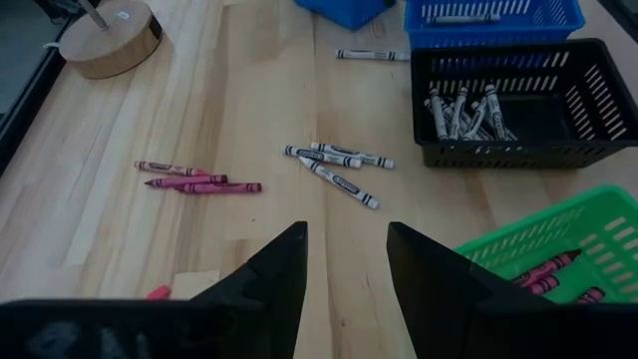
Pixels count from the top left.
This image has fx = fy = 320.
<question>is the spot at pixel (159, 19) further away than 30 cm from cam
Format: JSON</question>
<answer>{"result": true}</answer>
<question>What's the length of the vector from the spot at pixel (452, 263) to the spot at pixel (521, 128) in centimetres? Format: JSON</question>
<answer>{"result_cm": 28.0}</answer>
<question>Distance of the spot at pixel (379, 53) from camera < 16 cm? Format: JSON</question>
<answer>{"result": false}</answer>
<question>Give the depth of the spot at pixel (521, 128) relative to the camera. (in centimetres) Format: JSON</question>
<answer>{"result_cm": 29.7}</answer>
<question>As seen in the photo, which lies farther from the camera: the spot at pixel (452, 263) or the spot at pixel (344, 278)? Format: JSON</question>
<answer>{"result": "spot at pixel (344, 278)"}</answer>
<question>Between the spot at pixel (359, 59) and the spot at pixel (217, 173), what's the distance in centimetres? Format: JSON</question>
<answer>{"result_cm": 21.1}</answer>
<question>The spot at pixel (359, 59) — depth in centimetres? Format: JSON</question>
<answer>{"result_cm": 38.5}</answer>
